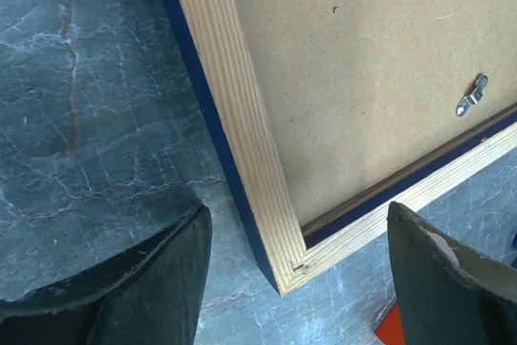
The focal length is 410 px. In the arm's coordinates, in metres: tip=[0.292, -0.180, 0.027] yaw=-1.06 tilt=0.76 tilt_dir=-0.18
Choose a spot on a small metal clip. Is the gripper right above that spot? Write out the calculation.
Small metal clip: at (473, 95)
Spot straight below the gripper: (296, 213)
Gap right in the image ≈ 0.103 m
Gap up in the image ≈ 0.033 m
Image right, in the arm's axes = (cos(yaw), sin(yaw)) = (cos(-1.06), sin(-1.06)) = (0.489, -0.872)
Image up, in the arm's axes = (-sin(yaw), cos(yaw)) = (0.872, 0.489)
Move = gap right * image right + gap up * image up = 0.103 * (0.489, -0.872) + 0.033 * (0.872, 0.489) = (0.079, -0.074) m
Target = tip + move = (0.292, -0.180) + (0.079, -0.074) = (0.371, -0.254) m
Length of the move = sqrt(0.079^2 + (-0.074)^2) = 0.108 m
Lined up (within 0.02 m)? 0.108 >= 0.02, so no
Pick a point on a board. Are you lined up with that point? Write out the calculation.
Board: at (342, 30)
Spot straight below the gripper: (296, 213)
Gap right in the image ≈ 0.025 m
Gap up in the image ≈ 0.063 m
Image right, in the arm's axes = (cos(yaw), sin(yaw)) = (cos(-1.06), sin(-1.06)) = (0.489, -0.872)
Image up, in the arm's axes = (-sin(yaw), cos(yaw)) = (0.872, 0.489)
Move = gap right * image right + gap up * image up = 0.025 * (0.489, -0.872) + 0.063 * (0.872, 0.489) = (0.067, 0.009) m
Target = tip + move = (0.292, -0.180) + (0.067, 0.009) = (0.359, -0.171) m
Length of the move = sqrt(0.067^2 + 0.009^2) = 0.068 m
Lined up (within 0.02 m)? 0.068 >= 0.02, so no
